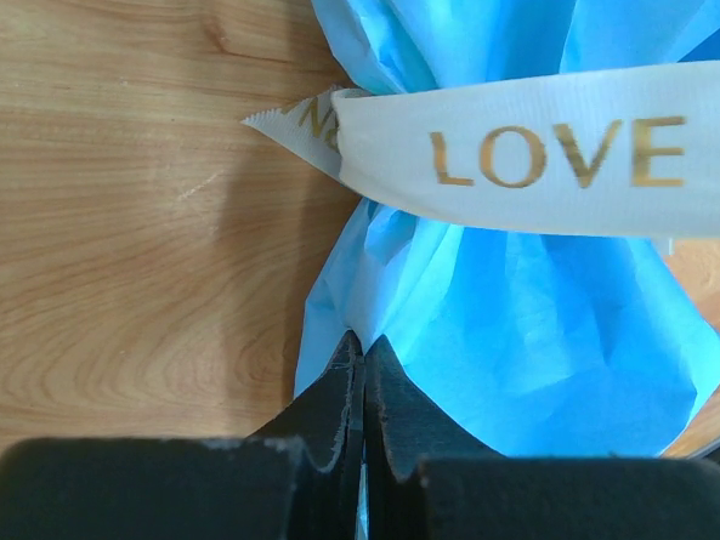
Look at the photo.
What's the z-distance of the flat cream ribbon at [597, 153] from the camera? Answer in centimeters. Answer: 9.4 centimeters.
I'm wondering how far the flat cream ribbon at [597, 153] is from point [54, 407]. Answer in centimeters. Answer: 14.1 centimeters.
Say the depth of point [334, 433]. Answer in centimeters. Answer: 7.9 centimeters.
When you look at this picture and think about how far things are from the camera, which would you say is nearer, point [54, 407] or point [72, 465]? Answer: Point [72, 465].
Next: point [401, 130] or point [673, 221], which is closer to the camera? Answer: Point [673, 221].
Work out how far point [701, 119] is from the camera's viewpoint. Answer in centimeters. Answer: 8.6 centimeters.
How much distance separates the camera from point [548, 206]? Answer in centimeters. Answer: 10.2 centimeters.
